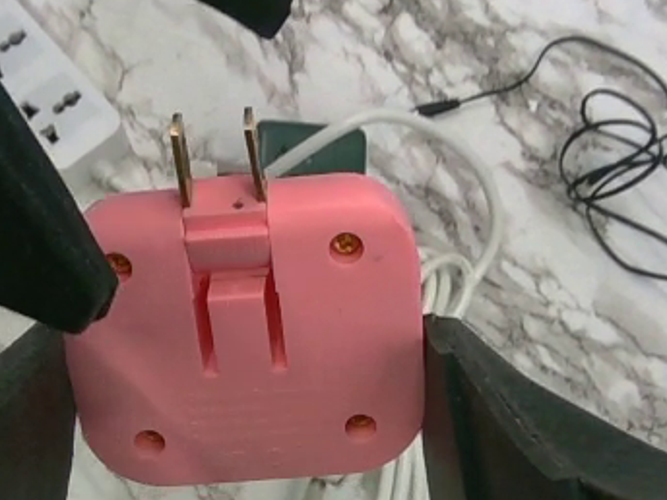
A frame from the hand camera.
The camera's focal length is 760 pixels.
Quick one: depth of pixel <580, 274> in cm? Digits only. 44.4
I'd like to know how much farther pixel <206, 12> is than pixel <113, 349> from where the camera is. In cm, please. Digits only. 33.0
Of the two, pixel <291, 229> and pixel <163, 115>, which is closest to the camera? pixel <291, 229>
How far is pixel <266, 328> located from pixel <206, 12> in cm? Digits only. 37.3
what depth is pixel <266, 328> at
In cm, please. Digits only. 13.2
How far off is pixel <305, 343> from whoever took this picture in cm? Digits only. 13.4
